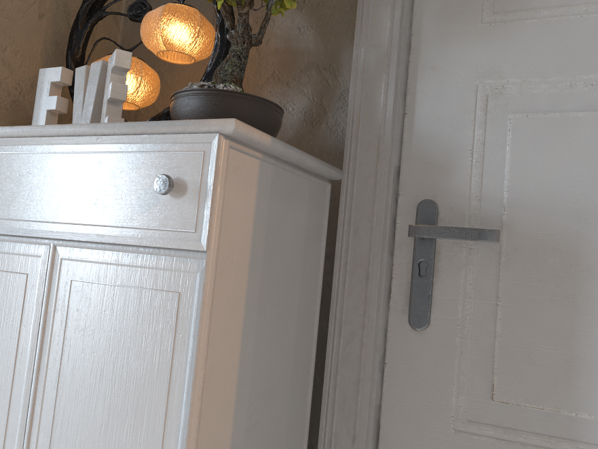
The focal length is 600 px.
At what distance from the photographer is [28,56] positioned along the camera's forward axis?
1.27 meters

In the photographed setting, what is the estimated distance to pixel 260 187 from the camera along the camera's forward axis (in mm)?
881

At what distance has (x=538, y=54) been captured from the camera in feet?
3.29

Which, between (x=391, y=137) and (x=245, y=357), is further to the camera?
(x=391, y=137)

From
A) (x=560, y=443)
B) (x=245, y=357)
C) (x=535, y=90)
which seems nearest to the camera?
(x=245, y=357)

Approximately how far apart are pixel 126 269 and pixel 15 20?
0.70 metres

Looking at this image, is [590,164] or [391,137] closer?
[590,164]

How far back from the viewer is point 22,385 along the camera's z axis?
0.92 meters

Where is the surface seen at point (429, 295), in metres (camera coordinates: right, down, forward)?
(0.23, 0.12, 1.04)

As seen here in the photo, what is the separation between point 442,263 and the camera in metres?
1.04

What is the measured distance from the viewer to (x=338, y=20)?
1.21 metres

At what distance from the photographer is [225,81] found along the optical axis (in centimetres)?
101

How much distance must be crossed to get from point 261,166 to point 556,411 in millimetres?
596

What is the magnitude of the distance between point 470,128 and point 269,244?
1.37 ft

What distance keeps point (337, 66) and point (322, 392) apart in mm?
631

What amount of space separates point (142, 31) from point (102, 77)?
0.56 ft

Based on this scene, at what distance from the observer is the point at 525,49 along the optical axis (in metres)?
1.01

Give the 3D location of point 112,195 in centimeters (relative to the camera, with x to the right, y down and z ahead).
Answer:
(-27, -4, 87)

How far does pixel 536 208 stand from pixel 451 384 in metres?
0.33

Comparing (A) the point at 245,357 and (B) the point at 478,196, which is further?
(B) the point at 478,196

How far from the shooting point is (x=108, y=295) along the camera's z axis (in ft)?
2.82

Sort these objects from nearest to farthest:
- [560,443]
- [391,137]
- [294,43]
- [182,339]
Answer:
[182,339], [560,443], [391,137], [294,43]

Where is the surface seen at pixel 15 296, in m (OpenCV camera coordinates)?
(-0.44, 0.11, 0.95)
